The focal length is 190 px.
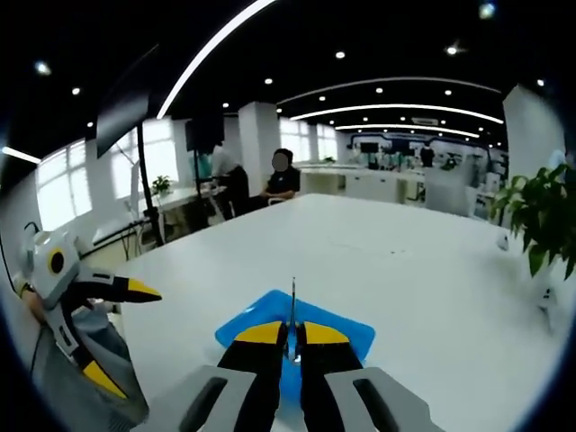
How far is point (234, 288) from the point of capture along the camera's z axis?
14.96 inches

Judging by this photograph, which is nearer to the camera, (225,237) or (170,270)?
(170,270)

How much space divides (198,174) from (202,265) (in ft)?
4.94

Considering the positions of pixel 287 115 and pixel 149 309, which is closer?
pixel 149 309

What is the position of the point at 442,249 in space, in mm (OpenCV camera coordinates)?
(451, 54, 433)

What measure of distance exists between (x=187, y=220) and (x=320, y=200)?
2.15 meters

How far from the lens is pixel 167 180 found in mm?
2545

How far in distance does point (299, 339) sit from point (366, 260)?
39.8cm

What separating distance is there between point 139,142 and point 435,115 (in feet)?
19.97

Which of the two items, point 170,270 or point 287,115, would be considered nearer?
point 170,270

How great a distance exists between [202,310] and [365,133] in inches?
250.96

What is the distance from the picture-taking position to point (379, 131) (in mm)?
4894

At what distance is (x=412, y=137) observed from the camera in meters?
4.32

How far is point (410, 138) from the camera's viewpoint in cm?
435.1

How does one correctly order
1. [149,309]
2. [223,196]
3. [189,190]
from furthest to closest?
[189,190]
[223,196]
[149,309]

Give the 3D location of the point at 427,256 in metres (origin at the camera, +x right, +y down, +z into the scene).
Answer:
(0.370, 0.067, 0.419)

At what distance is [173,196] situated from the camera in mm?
2129

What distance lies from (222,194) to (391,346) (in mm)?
2344

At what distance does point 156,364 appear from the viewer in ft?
0.61

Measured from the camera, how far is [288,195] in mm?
2120

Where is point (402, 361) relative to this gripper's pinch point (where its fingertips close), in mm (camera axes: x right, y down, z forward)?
(149, 116, 56)

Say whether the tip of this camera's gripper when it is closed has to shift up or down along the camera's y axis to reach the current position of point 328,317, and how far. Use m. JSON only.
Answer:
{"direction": "down", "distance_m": 0.052}

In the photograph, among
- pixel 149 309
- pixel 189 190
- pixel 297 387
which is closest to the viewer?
pixel 297 387

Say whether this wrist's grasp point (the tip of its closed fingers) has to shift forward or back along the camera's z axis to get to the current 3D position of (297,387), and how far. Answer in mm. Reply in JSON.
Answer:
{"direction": "forward", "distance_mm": 48}

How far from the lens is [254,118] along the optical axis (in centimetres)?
360.2

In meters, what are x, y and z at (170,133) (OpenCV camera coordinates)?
(-2.630, -2.147, 3.167)

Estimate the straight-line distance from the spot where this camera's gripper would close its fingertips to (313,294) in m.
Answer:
0.23
